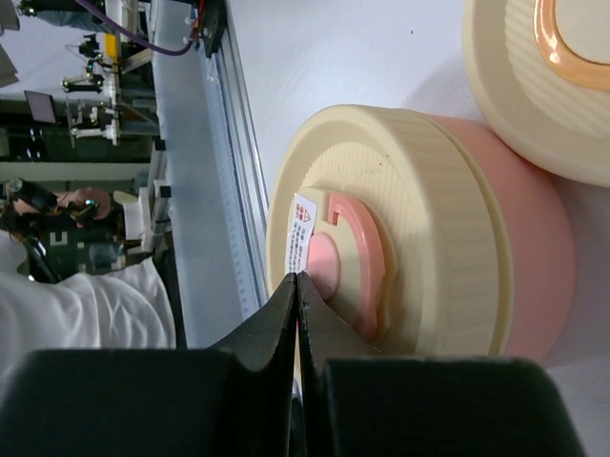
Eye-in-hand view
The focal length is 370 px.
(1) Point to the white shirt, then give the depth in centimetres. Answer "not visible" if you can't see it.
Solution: column 87, row 315, 92.7 centimetres
